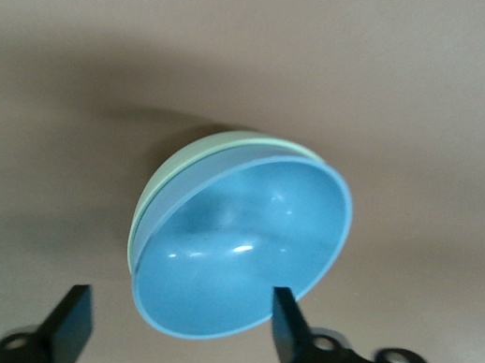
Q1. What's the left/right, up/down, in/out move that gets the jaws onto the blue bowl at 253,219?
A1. 44 millimeters to the right; 13 millimeters up; 97 millimeters forward

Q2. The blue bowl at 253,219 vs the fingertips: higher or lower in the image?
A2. higher

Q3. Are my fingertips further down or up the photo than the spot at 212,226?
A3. down

